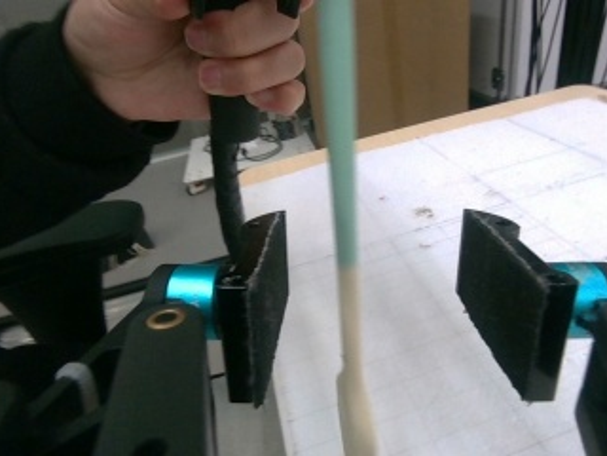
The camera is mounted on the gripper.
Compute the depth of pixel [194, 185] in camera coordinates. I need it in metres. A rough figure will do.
2.1 metres
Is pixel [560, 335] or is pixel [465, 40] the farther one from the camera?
pixel [465, 40]
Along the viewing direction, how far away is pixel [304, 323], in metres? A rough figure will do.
0.3 metres
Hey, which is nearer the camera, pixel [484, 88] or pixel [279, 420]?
pixel [279, 420]
